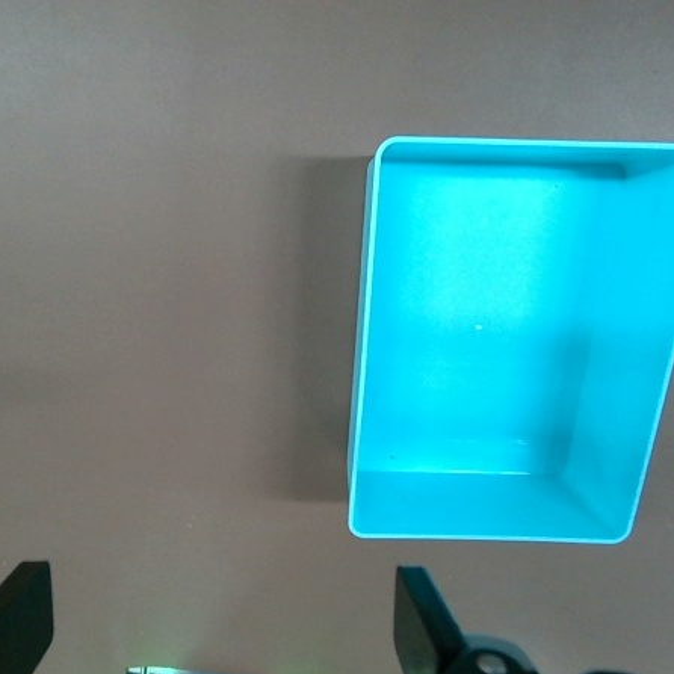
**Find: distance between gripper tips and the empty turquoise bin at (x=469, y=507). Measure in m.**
I'd put it at 0.419m.

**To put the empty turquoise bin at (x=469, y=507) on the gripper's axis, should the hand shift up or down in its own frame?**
It's down.

